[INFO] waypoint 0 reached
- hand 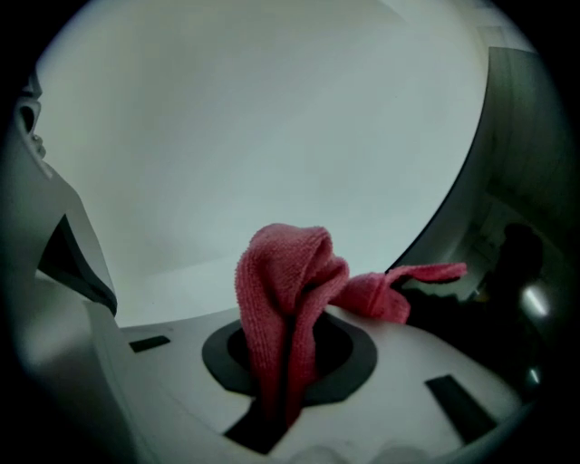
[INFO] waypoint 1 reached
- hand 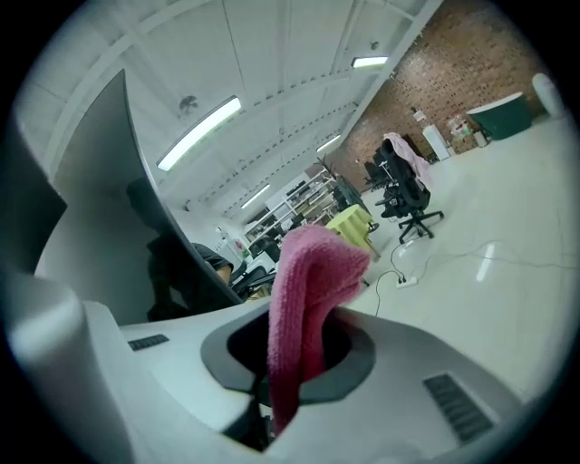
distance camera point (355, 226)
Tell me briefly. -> Looking through the camera, point (355, 226) is about 162.5 centimetres away.
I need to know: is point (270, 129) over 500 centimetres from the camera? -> No
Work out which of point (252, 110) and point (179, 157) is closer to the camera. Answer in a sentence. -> Between point (252, 110) and point (179, 157), the one closer to the camera is point (179, 157).
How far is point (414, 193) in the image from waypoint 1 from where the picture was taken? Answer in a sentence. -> The distance between the lens and point (414, 193) in the image from waypoint 1 is 107.5 centimetres.
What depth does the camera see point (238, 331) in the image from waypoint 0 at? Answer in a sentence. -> In camera coordinates, point (238, 331) in the image from waypoint 0 has a depth of 6.2 centimetres.
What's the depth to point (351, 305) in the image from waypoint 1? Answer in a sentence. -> Measured from the camera, point (351, 305) in the image from waypoint 1 is 128.0 centimetres away.
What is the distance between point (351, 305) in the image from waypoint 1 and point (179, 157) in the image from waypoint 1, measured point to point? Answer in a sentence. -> In the real scene, point (351, 305) in the image from waypoint 1 and point (179, 157) in the image from waypoint 1 are separated by 253.4 centimetres, point to point.
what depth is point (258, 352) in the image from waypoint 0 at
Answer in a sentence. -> Point (258, 352) in the image from waypoint 0 has a depth from the camera of 5.9 centimetres.
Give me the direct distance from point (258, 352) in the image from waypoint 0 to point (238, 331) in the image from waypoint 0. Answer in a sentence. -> Point (258, 352) in the image from waypoint 0 and point (238, 331) in the image from waypoint 0 sit about 1.6 centimetres from each other.
